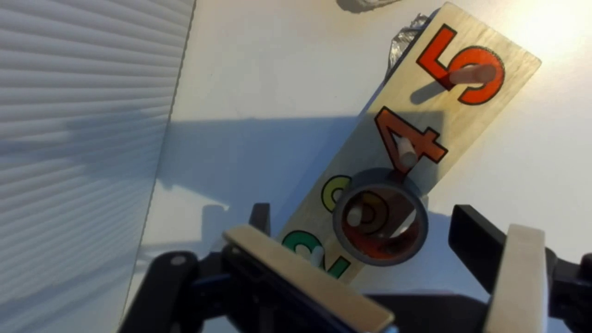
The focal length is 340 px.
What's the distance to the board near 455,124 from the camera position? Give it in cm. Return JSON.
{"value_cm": 17.3}
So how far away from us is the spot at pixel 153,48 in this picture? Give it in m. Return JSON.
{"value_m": 0.183}
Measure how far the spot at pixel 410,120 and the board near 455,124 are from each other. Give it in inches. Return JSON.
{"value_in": 0.9}
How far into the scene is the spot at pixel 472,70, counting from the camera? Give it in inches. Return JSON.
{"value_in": 5.3}
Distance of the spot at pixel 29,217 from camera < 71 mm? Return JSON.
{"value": false}
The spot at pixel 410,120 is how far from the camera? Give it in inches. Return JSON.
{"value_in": 7.0}
